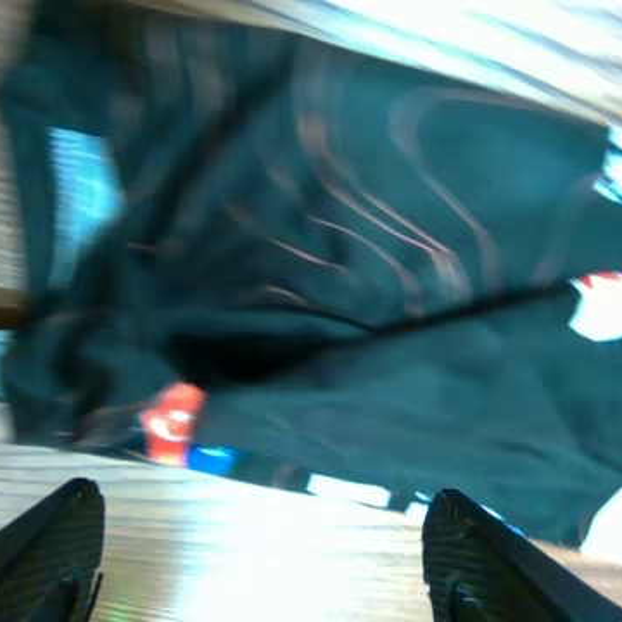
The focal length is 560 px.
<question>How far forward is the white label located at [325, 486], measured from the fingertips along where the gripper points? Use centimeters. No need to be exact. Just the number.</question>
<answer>10</answer>
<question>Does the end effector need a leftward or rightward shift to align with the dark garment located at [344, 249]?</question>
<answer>right</answer>
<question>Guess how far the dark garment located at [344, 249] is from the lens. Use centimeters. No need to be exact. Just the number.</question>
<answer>17</answer>
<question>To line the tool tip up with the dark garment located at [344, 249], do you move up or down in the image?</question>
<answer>up</answer>
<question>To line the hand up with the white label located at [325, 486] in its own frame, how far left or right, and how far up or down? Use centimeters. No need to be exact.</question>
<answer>right: 2, then down: 9</answer>
